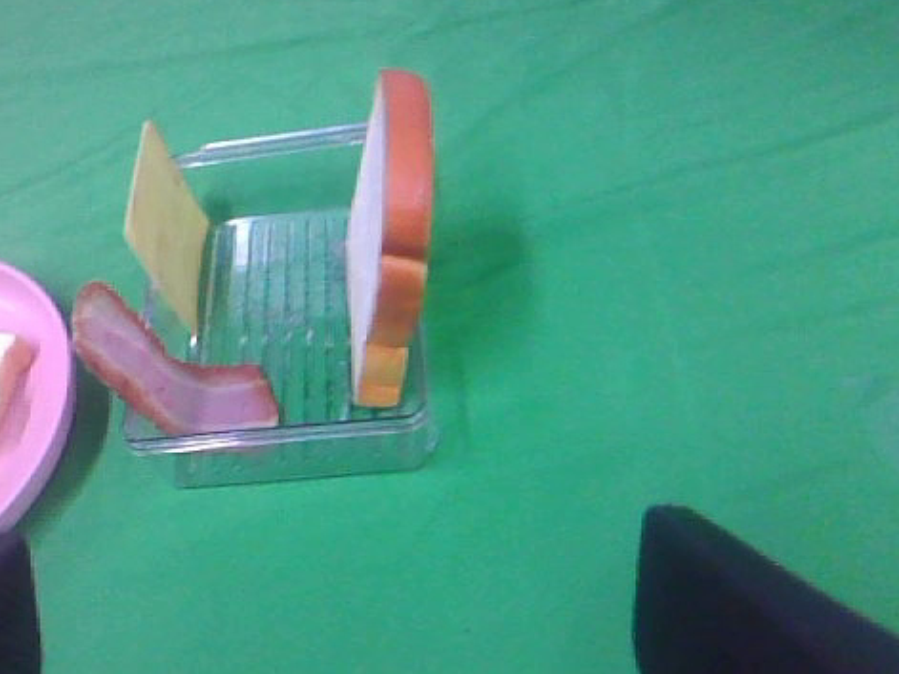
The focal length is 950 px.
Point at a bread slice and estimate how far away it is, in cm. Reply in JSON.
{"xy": [394, 189], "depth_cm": 36.0}
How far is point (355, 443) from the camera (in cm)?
41.2
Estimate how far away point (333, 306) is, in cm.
48.6
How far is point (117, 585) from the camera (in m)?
0.413
